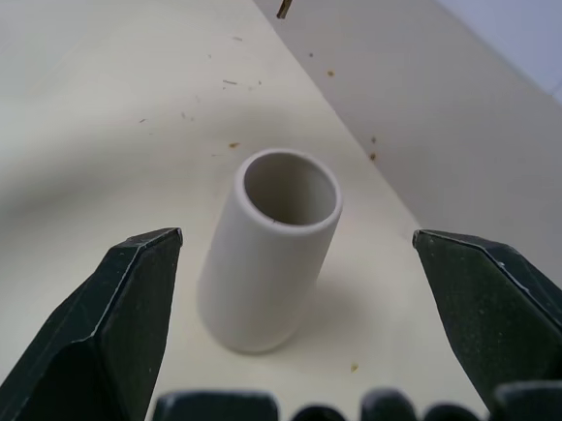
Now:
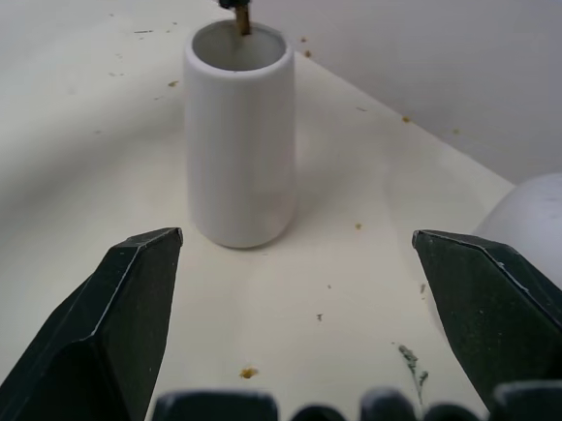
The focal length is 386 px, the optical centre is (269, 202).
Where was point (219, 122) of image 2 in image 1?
[252, 248]
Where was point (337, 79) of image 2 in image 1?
[395, 189]
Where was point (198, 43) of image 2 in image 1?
[258, 164]
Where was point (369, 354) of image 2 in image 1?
out of view
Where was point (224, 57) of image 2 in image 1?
[280, 179]
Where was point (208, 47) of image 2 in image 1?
[268, 169]
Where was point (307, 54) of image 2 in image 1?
[374, 153]
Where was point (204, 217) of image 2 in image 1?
[212, 308]
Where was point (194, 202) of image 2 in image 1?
[207, 289]
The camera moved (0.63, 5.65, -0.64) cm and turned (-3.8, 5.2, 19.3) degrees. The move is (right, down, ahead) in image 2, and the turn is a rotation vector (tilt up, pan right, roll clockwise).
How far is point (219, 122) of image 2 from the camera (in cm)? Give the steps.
Same point in image 1: (252, 248)
Lens distortion: small
With the camera's turn undone = (252, 248) rotated by (3.8, -5.2, -19.3) degrees = (229, 232)
Parallax in y = 232 − 122 = 110 px
Pixels from centre = 232 − 202 = 30 px
Depth = (focal length × move down − pixels from centre × move ahead) / parallax = (386 × 5.65 − 30 × (-0.64)) / 110 = (2180.9 − (-19.2)) / 110 = 2200.1 / 110 = 20.0 cm
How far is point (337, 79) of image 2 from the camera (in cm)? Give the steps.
Same point in image 1: (395, 189)
Lens distortion: small
With the camera's turn undone = (395, 189) rotated by (3.8, -5.2, -19.3) degrees = (343, 130)
Parallax in y = 130 − 79 = 51 px
Pixels from centre = 130 − 202 = -72 px
Depth = (focal length × move down − pixels from centre × move ahead) / parallax = (386 × 5.65 − (-72) × (-0.64)) / 51 = (2180.9 − 46.08) / 51 = 2134.82 / 51 = 41.9 cm
